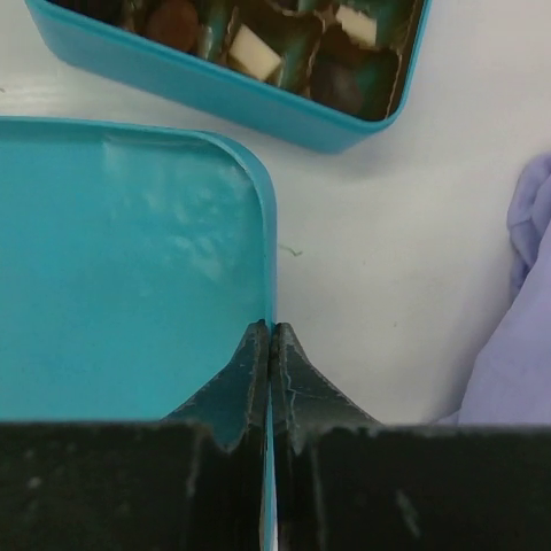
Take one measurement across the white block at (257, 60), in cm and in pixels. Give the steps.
True size ≈ 2.5 cm
Edge pixels: (235, 38), (271, 74)
Size in the image = √((271 - 235)² + (74 - 38)²) = 51 px
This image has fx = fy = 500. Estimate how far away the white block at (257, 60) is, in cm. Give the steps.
Distance = focal length · true size / size in the image = 500 · 2.5 / 51 = 24.5 cm
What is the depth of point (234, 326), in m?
0.154
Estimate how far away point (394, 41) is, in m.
0.255
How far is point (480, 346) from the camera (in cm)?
32.9
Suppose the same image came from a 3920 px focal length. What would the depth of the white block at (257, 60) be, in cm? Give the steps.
Distance = focal length · true size / size in the image = 3920 · 2.5 / 51 = 192.2 cm
